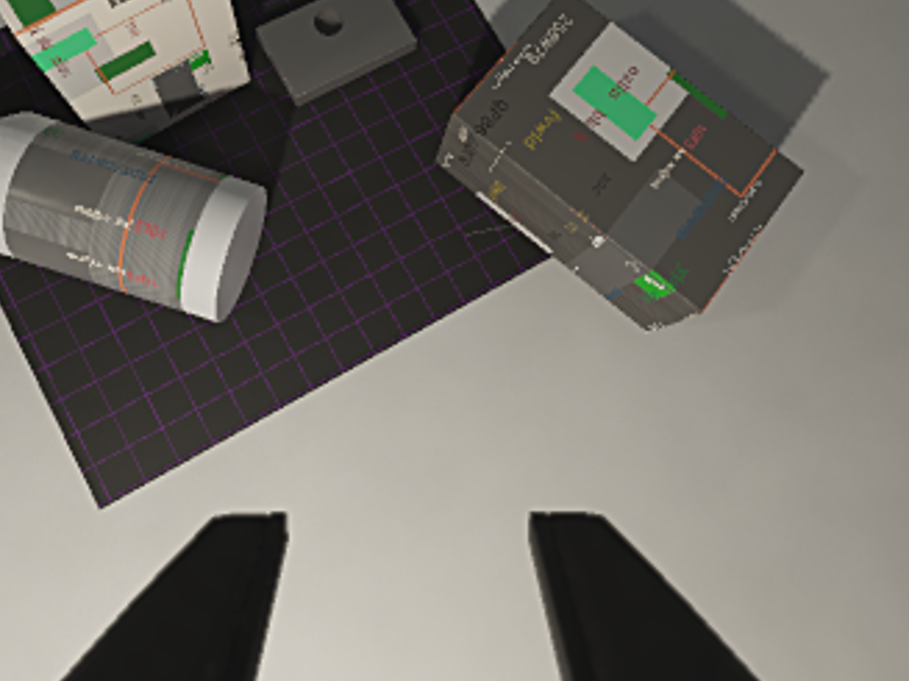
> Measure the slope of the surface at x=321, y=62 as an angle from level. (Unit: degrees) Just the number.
0
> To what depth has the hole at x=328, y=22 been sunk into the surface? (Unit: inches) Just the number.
0.3
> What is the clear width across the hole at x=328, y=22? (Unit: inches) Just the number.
0.6
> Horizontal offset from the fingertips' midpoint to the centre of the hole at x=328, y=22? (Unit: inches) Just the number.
8.7
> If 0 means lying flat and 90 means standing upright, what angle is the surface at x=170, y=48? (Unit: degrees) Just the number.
90
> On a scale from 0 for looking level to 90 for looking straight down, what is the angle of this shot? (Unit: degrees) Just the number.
79
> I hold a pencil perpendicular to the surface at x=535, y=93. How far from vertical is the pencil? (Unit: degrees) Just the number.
0
